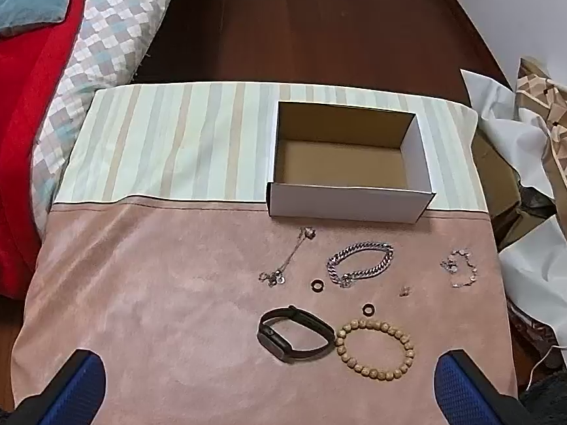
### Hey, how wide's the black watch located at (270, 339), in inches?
2.9

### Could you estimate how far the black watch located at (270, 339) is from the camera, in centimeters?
39.4

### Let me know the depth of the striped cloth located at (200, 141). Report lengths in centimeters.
49.9

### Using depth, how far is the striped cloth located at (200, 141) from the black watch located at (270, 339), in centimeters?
26.3

